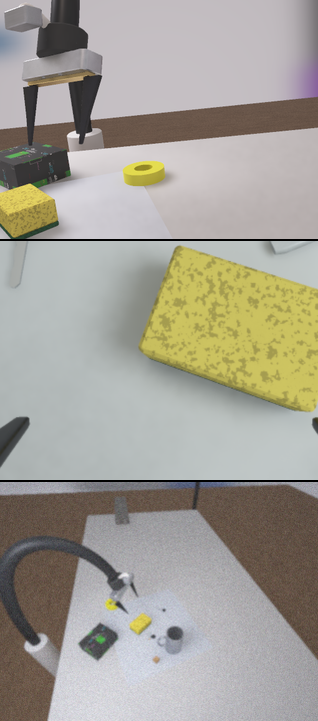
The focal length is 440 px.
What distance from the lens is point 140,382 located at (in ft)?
0.860

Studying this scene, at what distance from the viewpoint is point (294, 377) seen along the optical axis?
0.216m

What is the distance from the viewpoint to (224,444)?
0.834 ft

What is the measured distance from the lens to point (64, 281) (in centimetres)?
27.3

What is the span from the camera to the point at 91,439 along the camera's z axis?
0.860 ft
